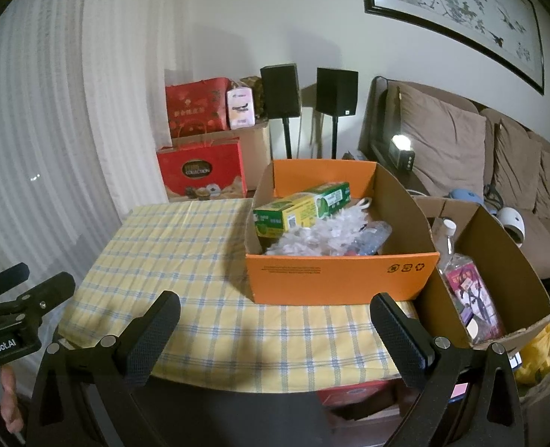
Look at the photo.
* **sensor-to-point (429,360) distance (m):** 0.052
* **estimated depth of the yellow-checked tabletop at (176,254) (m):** 0.390
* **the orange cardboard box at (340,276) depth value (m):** 0.253
